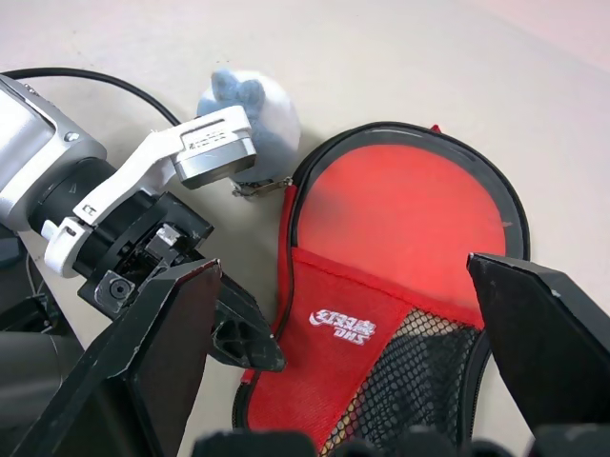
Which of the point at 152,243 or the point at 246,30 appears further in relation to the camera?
the point at 246,30

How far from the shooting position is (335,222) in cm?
27.1

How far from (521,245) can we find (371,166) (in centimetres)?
12.5

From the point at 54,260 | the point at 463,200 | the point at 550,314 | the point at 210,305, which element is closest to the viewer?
the point at 550,314

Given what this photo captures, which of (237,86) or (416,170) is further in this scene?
(416,170)

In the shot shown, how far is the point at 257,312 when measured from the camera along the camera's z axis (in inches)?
7.48

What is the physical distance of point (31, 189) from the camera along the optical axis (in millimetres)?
162

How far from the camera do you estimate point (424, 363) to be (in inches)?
8.85

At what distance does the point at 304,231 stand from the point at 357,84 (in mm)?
166

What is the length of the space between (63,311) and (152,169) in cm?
11.7

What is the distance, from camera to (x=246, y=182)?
27.3 cm

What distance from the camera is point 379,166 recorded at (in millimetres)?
299

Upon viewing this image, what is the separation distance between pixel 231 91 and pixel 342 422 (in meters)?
0.199

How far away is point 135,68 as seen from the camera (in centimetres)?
31.9

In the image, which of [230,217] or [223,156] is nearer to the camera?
[223,156]

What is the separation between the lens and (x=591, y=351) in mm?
63

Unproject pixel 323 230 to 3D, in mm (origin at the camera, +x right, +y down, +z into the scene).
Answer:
(16, 2, 266)

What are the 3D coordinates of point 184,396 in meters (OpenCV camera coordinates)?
(-0.023, 0.034, 0.075)

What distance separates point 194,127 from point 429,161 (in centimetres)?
20.3

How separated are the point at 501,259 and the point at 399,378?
152 mm

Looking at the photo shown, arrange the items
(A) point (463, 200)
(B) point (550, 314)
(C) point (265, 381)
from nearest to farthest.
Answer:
(B) point (550, 314)
(C) point (265, 381)
(A) point (463, 200)

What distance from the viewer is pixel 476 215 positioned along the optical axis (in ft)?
0.935

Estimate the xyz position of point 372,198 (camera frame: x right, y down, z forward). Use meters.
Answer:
(0.054, -0.022, 0.285)
